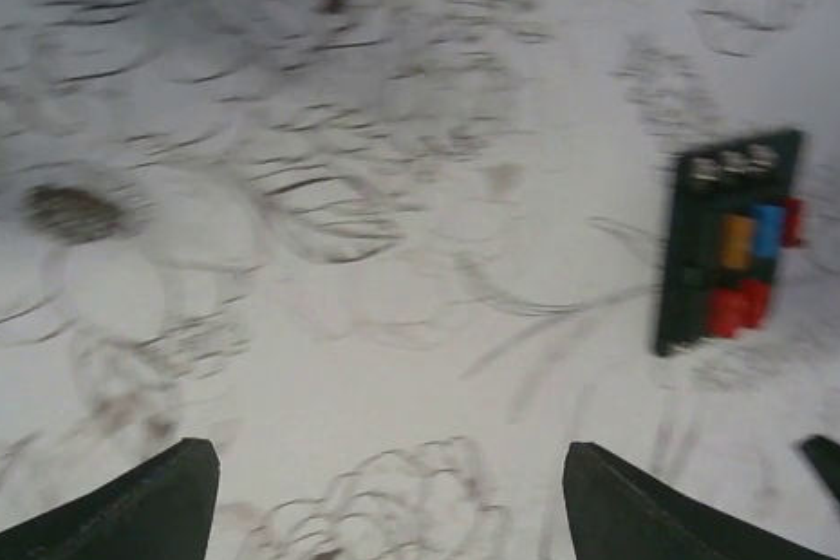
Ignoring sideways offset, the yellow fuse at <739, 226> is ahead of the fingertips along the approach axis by 0.120 m.
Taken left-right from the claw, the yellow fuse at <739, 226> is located 0.130 m to the right.
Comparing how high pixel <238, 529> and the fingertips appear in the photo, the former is lower.
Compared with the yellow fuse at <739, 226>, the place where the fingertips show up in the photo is lower.
